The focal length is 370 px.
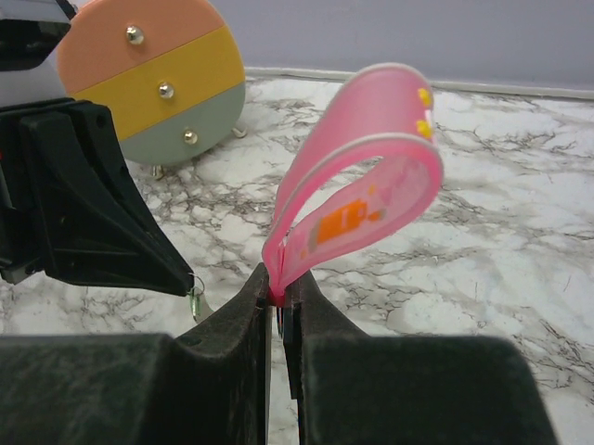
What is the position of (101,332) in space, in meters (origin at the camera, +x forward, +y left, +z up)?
(0.433, 0.236, -0.129)

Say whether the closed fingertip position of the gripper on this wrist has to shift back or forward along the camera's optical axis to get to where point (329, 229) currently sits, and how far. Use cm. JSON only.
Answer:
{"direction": "back", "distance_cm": 5.4}

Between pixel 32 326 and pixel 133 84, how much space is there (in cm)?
33.7

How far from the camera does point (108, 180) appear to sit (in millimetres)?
213

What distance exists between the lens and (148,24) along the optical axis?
17.09 inches

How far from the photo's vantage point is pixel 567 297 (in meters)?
0.341

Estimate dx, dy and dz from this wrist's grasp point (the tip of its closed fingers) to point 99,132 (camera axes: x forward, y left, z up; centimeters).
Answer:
(6.0, 10.8, 7.2)

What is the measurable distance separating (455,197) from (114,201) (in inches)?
14.78

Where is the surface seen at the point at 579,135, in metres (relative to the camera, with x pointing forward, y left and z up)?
(0.458, -0.357, 0.112)

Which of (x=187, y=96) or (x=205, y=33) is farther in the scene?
(x=187, y=96)

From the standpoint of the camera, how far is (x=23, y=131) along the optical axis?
17.6 centimetres

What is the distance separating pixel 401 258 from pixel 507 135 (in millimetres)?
240

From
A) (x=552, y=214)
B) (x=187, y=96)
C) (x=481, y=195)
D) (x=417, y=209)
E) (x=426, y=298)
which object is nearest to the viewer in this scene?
(x=417, y=209)

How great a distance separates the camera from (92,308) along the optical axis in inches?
18.09

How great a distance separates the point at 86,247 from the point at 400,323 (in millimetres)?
283

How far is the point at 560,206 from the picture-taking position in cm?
40.2

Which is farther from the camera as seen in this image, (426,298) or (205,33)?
(205,33)

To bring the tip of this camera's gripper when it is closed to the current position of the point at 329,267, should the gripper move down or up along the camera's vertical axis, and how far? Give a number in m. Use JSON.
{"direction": "down", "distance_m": 0.031}

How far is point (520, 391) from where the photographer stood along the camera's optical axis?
32mm

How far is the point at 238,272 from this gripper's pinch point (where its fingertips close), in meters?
0.304

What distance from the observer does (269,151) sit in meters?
0.574

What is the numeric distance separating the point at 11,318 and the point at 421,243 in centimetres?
53.4

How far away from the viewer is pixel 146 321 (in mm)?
429

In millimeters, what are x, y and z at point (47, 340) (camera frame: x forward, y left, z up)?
(34, 24, -11)

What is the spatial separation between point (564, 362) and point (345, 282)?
0.207 m

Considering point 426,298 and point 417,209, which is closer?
point 417,209

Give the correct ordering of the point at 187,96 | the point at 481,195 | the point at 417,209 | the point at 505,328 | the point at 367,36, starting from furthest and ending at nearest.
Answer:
1. the point at 367,36
2. the point at 187,96
3. the point at 481,195
4. the point at 505,328
5. the point at 417,209
